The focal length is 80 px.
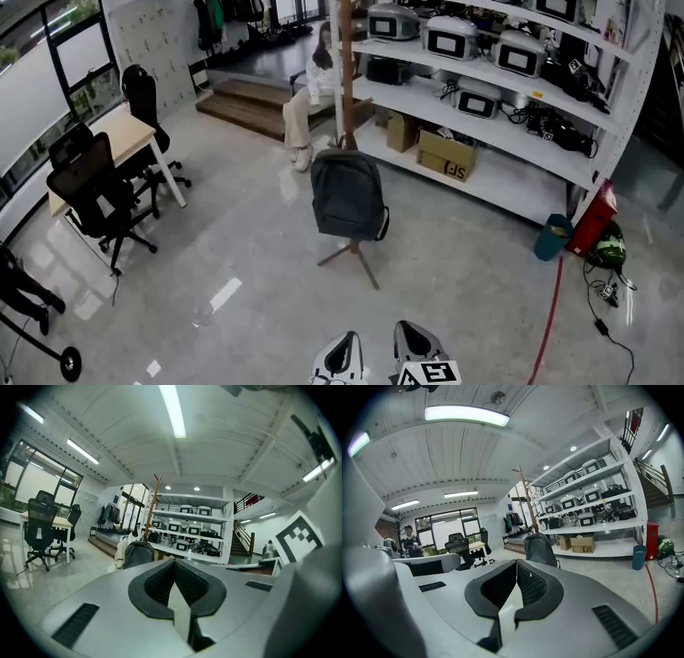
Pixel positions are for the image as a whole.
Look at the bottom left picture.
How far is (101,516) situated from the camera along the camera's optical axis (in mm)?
3217

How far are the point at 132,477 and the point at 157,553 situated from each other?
2.983 metres

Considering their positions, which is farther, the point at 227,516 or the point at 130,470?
the point at 130,470

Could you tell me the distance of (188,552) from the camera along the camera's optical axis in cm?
170.3

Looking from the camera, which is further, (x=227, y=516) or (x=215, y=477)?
(x=215, y=477)

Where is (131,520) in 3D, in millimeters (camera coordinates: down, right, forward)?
(0, -3179, 5854)

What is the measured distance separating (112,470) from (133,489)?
128.46 inches

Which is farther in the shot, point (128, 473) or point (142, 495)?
point (142, 495)

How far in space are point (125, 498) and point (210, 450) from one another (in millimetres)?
5510

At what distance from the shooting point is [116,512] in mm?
3860

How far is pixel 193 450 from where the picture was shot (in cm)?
148.8

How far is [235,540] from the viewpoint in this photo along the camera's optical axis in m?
4.197

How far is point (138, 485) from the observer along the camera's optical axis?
20.184ft

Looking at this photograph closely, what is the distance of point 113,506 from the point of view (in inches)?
147.80

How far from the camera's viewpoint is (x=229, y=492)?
193.2 cm

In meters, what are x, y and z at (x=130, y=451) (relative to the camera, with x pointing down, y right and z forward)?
(-1.875, -1.133, 1.621)

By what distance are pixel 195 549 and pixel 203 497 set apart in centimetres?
121.3
